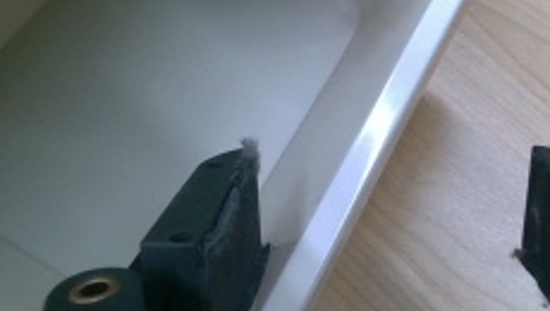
distance camera to the point at x=402, y=175: 0.162 m
closest to lens, the point at x=434, y=305 or the point at x=108, y=108: the point at x=434, y=305
the point at x=491, y=127 distance to camera: 0.163 m
closer one (the point at x=441, y=135, the point at x=204, y=221): the point at x=204, y=221
the point at x=498, y=1 distance from lens: 0.184 m
true distance the point at x=498, y=1 to the point at x=441, y=135: 0.062 m
